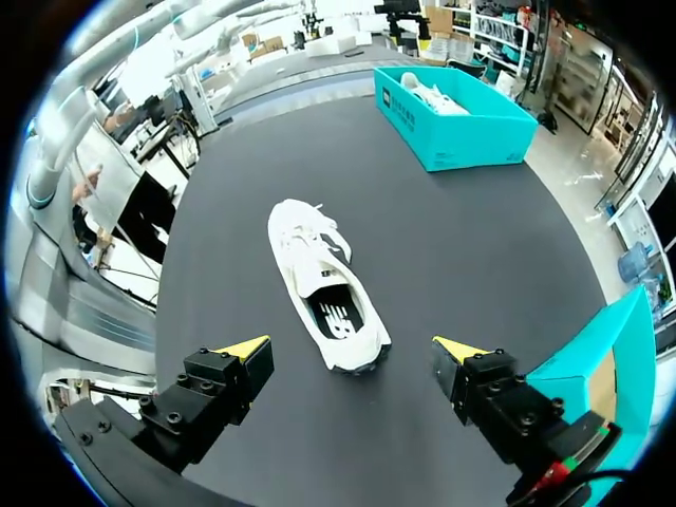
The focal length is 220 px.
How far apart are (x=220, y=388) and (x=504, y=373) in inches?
4.21

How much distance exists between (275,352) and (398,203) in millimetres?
328

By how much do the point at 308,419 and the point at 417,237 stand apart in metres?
0.329

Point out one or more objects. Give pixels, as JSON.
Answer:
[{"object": "shoe", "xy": [321, 290]}]

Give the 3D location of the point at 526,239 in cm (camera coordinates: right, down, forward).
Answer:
(33.3, -4.0, 32.9)

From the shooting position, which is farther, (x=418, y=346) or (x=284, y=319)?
(x=284, y=319)

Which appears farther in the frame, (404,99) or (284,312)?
(404,99)

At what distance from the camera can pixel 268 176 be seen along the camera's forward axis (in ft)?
1.556

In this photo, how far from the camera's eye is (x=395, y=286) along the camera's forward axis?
0.323 m

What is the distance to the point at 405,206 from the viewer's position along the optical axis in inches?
15.28

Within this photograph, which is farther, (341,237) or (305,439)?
(341,237)

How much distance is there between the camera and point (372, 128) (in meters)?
0.520

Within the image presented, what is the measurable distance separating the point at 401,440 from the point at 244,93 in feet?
5.284

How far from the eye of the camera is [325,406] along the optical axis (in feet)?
0.835

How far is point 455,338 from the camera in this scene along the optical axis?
276mm

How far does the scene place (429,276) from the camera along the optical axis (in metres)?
0.324

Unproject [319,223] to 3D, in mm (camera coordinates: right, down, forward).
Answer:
(-47, -52, 311)

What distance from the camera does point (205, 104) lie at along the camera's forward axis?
129.7 centimetres
